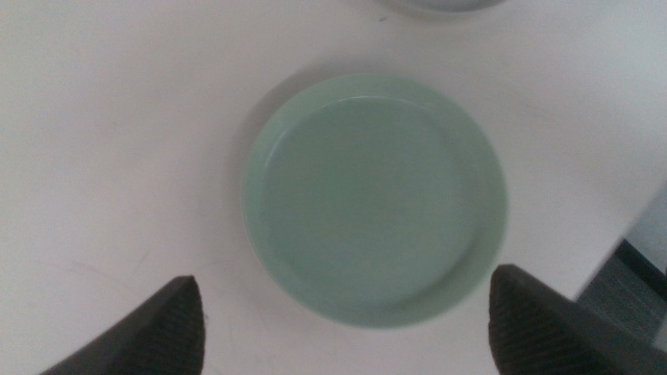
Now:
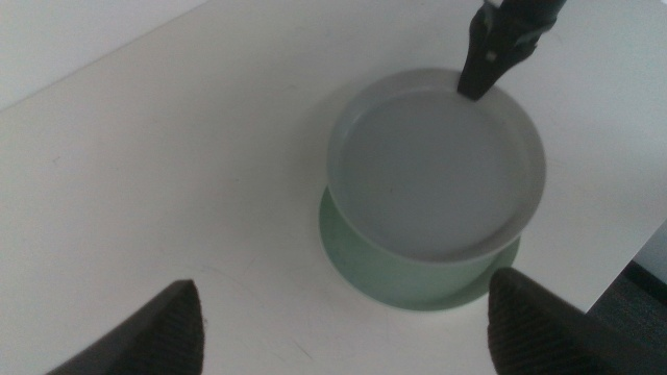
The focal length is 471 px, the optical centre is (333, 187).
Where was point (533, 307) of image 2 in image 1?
on the gripper
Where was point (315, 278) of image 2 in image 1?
[238, 281]
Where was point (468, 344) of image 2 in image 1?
[432, 360]
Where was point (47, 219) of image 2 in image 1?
out of view
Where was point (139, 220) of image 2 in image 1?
out of view
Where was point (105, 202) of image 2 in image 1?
out of view
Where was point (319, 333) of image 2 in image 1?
[245, 359]
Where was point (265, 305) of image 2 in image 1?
hidden
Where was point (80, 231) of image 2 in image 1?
out of view
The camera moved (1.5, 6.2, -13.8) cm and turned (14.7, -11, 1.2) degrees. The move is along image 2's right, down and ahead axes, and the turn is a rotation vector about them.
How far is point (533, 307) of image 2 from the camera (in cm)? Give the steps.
Match in image 1: it moves with the camera, so can't triangulate
Estimated depth ~ 9.5 cm
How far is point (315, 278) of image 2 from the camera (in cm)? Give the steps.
Match in image 1: (238, 281)
Lens distortion: small
With the camera's turn undone = (238, 281) rotated by (-14.7, 11, -1.2) degrees = (329, 415)
Shift in y = 415 - 278 = 137 px
Pixels from centre = 415 - 187 = 228 px
Depth = (focal length * move down - pixels from centre * move ahead) / shift = (471 * 6.2 - 228 * (-13.8)) / 137 = (2920.2 - (-3146.4)) / 137 = 6066.6 / 137 = 44.3 cm
